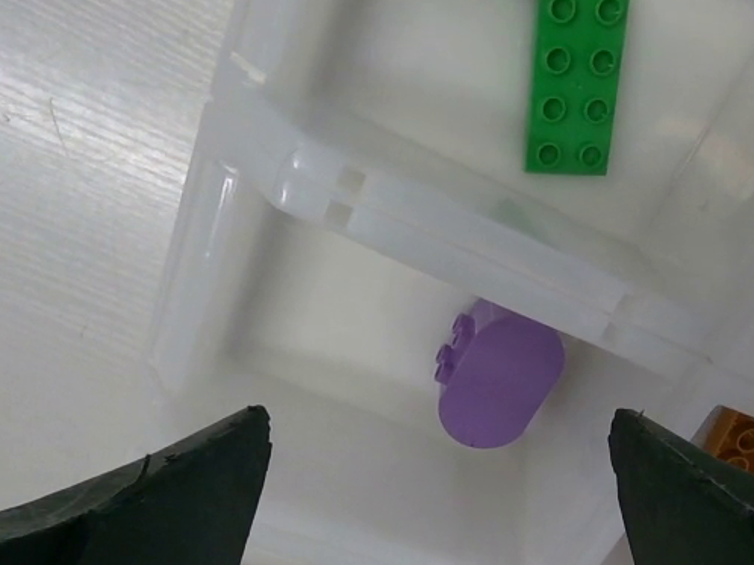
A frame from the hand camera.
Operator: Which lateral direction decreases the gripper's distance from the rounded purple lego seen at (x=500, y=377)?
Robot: right
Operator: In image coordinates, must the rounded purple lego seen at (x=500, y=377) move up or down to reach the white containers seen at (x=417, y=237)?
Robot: up
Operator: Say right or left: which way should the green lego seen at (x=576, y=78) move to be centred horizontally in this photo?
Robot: left
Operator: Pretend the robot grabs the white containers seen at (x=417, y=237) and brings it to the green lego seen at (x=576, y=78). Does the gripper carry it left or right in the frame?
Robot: right
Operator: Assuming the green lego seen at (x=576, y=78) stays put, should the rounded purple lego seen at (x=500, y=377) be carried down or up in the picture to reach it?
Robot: up
